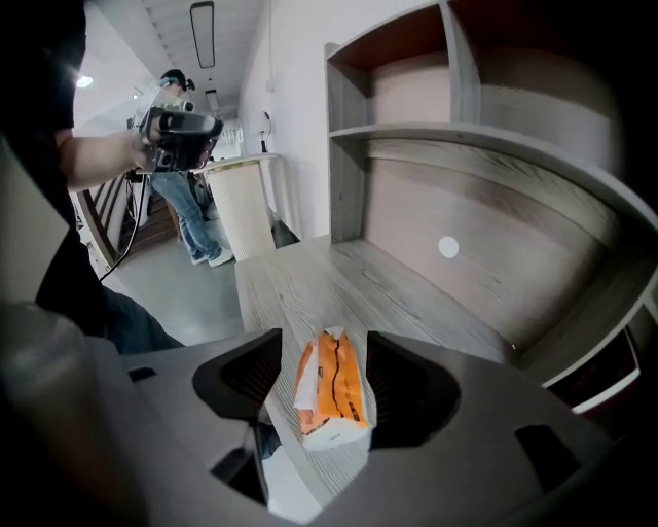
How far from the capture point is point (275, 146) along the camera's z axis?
113.9 centimetres

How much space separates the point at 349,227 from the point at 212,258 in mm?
1308

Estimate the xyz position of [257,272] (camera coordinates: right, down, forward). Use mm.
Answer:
(-203, 39, 430)

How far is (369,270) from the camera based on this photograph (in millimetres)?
429

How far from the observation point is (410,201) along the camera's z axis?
363mm

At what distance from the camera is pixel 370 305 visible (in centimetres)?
33.3

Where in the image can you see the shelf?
[463,135]

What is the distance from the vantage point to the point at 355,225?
1.820ft

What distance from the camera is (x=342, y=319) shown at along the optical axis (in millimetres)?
307

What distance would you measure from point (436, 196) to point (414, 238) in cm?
12.7

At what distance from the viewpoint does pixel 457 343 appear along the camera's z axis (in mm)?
238

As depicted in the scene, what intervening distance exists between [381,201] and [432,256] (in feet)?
0.726

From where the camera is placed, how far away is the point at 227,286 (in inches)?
39.71

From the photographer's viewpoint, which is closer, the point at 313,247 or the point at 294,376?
the point at 294,376

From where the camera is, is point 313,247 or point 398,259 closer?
point 398,259

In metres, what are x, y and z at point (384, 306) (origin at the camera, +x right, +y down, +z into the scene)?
(0.128, 0.107, 0.329)

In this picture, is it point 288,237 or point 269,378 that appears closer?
point 269,378

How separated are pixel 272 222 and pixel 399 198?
1.693m
